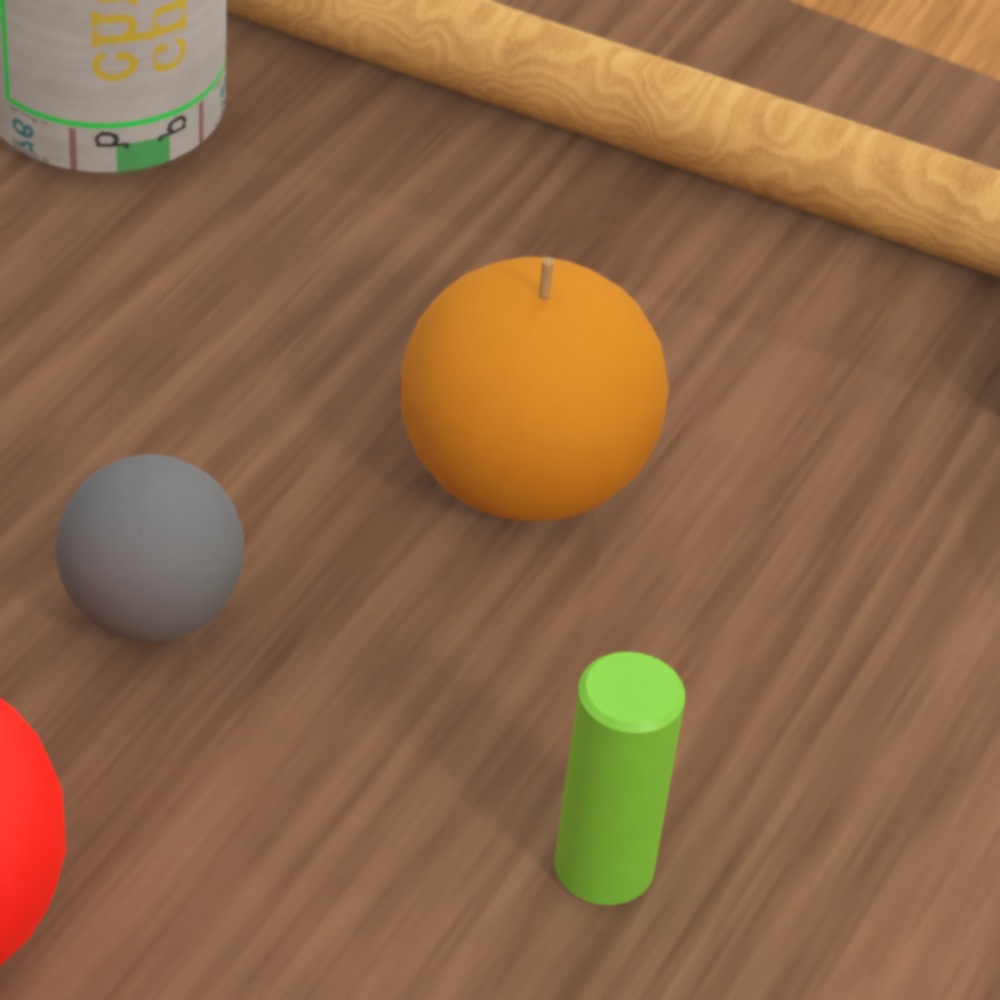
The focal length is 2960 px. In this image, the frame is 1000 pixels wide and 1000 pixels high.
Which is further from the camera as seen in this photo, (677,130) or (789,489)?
(677,130)

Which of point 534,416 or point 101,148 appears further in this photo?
point 101,148

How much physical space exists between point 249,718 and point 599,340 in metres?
0.110

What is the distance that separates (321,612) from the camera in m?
0.646

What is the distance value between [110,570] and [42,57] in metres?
0.163

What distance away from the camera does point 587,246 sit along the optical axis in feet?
2.425

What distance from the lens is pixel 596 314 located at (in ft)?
2.101

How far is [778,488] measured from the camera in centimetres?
68.3

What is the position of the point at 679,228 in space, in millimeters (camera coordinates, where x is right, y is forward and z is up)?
(45, 747, 69)

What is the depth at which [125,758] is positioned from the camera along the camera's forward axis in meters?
0.613

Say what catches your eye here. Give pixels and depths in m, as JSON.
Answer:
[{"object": "cylinder", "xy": [618, 776], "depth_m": 0.565}]

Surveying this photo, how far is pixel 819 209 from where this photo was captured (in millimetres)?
743

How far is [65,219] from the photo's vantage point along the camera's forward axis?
0.732 meters

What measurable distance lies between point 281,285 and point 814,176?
136 millimetres

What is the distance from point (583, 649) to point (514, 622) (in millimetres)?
17

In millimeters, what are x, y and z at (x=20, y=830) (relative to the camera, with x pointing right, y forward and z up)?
(-88, 540, -60)

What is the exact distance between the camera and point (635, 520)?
0.673 m

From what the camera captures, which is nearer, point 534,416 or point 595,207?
point 534,416
